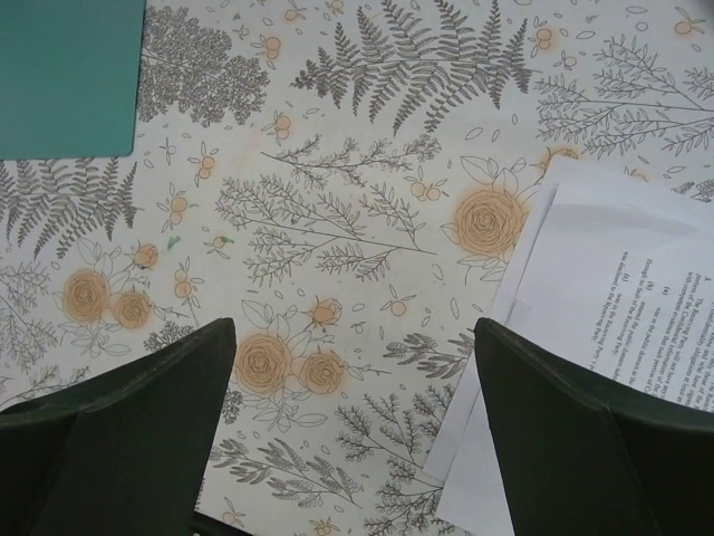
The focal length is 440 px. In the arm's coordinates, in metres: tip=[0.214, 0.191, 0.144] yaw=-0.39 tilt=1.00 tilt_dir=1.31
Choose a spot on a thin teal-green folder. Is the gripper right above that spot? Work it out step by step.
Thin teal-green folder: pixel (70, 53)
Going straight down, the gripper lands at: (397, 326)
Error right in the picture ≈ -0.255 m
Error up in the picture ≈ 0.213 m
Picture right, in the arm's axes = (cos(yaw), sin(yaw)) = (cos(-0.39), sin(-0.39)) = (0.925, -0.380)
Picture up, in the arm's axes = (-sin(yaw), cos(yaw)) = (0.380, 0.925)
Move = error right × picture right + error up × picture up = -0.255 × (0.925, -0.380) + 0.213 × (0.380, 0.925) = (-0.155, 0.294) m
Goal = tip + move = (0.214, 0.191) + (-0.155, 0.294) = (0.059, 0.485) m
Distance to move = √((-0.155)² + 0.294²) = 0.332 m
Lined up (within 0.02 m)? 0.332 ≥ 0.02, so no
